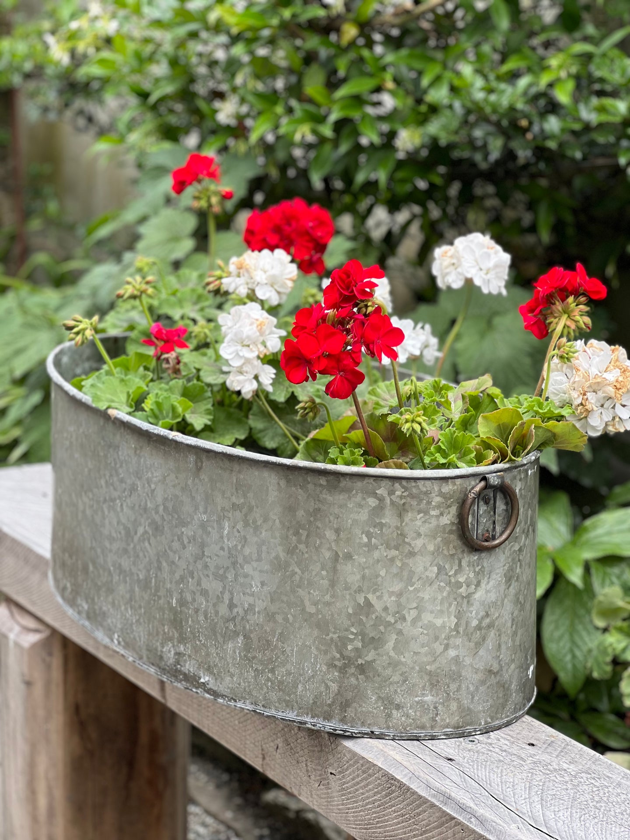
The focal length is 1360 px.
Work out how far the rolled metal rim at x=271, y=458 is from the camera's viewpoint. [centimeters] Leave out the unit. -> 105.4
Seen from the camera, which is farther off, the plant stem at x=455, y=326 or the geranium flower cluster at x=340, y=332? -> plant stem
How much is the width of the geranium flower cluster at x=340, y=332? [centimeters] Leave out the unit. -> 8.3
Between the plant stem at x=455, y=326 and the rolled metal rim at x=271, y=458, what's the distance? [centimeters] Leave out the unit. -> 36.5
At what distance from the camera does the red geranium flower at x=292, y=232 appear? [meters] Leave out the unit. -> 1.324
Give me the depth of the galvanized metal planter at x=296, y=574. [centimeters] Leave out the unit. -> 106.3
